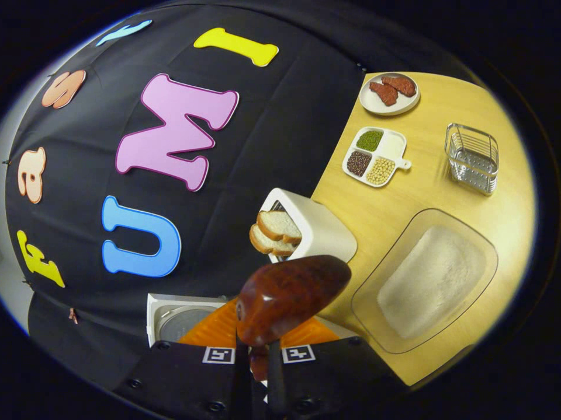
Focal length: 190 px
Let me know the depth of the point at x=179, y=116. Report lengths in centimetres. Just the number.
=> 42.2
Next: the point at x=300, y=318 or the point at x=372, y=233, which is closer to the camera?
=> point at x=300, y=318
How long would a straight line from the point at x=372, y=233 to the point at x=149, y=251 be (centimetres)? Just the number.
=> 67.4
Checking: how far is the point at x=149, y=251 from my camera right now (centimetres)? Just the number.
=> 51.4
